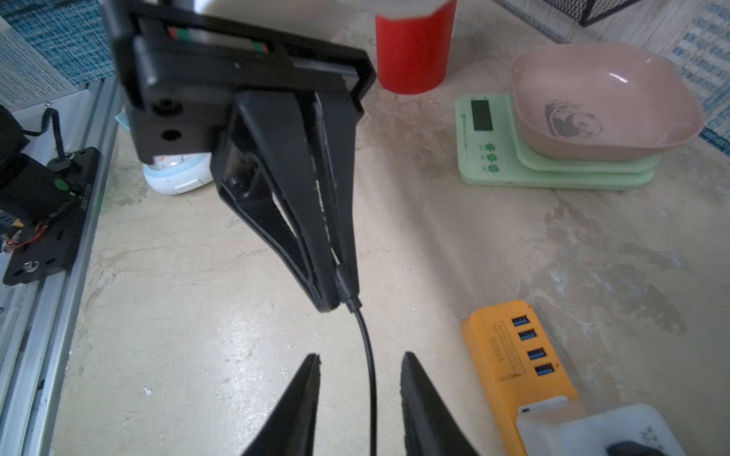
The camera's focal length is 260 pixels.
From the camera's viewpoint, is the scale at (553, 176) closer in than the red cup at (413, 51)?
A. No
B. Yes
B. Yes
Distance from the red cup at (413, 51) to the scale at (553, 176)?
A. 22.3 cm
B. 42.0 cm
A. 22.3 cm
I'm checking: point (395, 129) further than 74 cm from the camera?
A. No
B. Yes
A. No
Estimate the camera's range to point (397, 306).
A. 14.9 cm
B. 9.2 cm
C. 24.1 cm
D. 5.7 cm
C. 24.1 cm
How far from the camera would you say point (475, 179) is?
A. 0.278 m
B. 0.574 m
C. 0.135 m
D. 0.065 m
A. 0.278 m
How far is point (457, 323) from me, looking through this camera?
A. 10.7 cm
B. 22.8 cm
B. 22.8 cm
